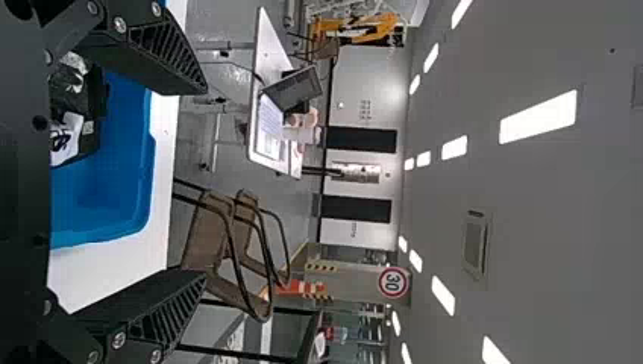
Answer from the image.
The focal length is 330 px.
- Could you estimate how far pixel 473,37 is from the camera, in feet?
- The camera is 16.3ft from pixel 473,37.
- How far does the camera sit from pixel 354,111, in feet?
- 29.4ft from the camera.
- depth from camera for pixel 464,317
Report lengths in feet.
- Close to 14.6ft.
- How far back from the lens is pixel 76,144, in feet?
- 1.2ft or so.
- Taking pixel 608,41 as the closer one, how much farther is pixel 463,82, in feet?
- Just about 10.1ft.
- If you measured straight from pixel 76,144 to pixel 510,78 with a ruler, what would you get, in feet?
- About 13.8ft apart.
- Pixel 510,78 is how far from the camera, in feet?
- Roughly 12.0ft.
